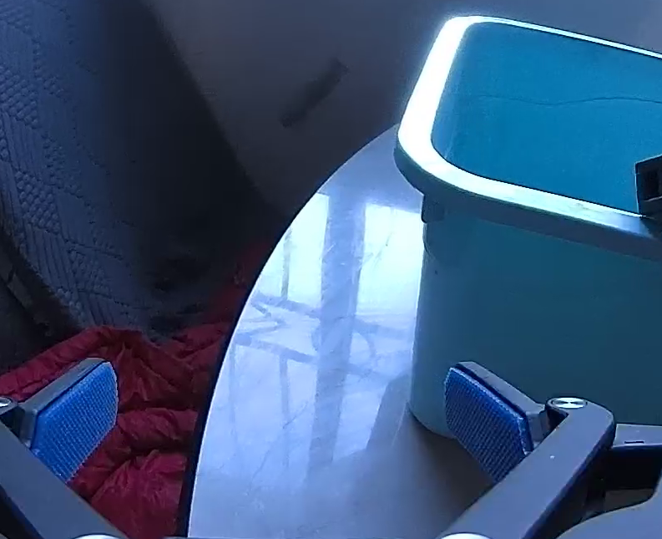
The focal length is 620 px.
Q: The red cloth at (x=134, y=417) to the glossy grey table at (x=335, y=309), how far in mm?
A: 312 mm.
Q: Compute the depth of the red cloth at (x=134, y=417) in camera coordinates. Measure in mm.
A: 633 mm.
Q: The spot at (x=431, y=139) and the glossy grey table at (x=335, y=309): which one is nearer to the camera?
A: The spot at (x=431, y=139).
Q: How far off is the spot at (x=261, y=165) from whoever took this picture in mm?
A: 999 mm.
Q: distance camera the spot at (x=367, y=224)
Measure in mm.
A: 515 mm.
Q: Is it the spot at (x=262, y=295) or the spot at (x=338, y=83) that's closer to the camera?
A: The spot at (x=262, y=295).
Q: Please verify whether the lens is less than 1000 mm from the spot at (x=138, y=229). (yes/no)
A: Yes.
